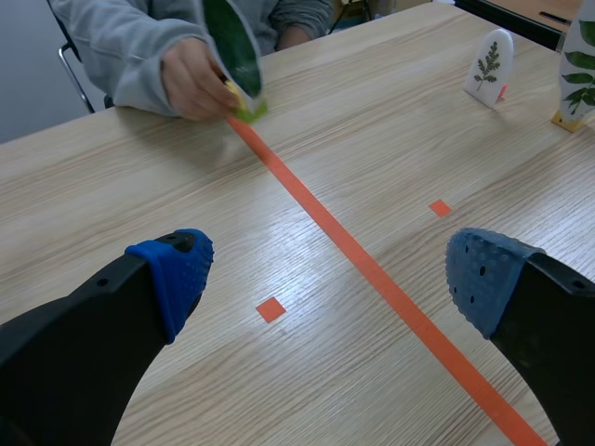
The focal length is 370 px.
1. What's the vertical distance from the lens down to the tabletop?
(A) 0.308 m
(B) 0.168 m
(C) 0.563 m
A
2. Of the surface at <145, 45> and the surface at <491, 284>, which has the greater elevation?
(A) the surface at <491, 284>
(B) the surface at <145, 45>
A
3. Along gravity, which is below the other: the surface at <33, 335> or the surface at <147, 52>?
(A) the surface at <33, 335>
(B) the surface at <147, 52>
B
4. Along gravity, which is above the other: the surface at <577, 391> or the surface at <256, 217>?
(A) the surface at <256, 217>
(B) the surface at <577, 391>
B
